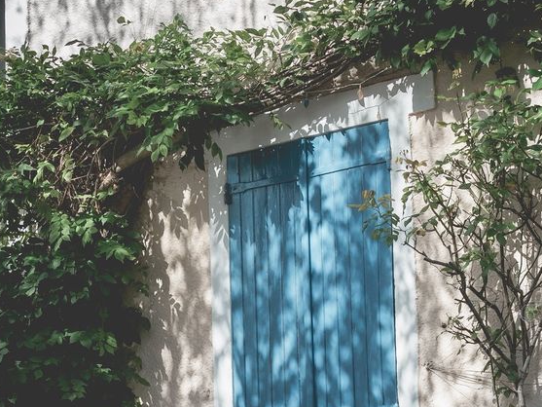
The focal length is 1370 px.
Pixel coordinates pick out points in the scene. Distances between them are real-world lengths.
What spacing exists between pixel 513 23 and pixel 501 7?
0.43 ft

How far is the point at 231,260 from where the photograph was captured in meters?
8.41

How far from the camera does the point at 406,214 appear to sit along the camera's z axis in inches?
297

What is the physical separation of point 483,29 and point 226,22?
6.87ft

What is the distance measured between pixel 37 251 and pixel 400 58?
2.77 metres

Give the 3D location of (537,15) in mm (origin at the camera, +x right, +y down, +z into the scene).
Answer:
(1401, -989, 7212)

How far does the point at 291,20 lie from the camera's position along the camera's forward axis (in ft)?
26.1

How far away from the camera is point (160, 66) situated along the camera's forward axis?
8332mm

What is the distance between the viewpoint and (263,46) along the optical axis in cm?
822

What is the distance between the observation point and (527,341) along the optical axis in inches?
270

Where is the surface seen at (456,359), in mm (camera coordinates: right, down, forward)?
(984, 827, 7257)

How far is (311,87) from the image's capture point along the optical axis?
8.14 meters

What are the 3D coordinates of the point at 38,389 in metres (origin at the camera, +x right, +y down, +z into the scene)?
(-1.47, 1.18, 8.70)

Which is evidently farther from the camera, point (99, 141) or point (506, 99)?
point (99, 141)

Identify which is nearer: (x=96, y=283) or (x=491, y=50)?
(x=491, y=50)

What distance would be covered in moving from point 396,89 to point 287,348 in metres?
1.63

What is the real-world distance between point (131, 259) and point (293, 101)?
144cm

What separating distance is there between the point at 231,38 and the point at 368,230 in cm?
155

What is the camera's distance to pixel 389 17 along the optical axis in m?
7.51

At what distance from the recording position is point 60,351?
8621 mm
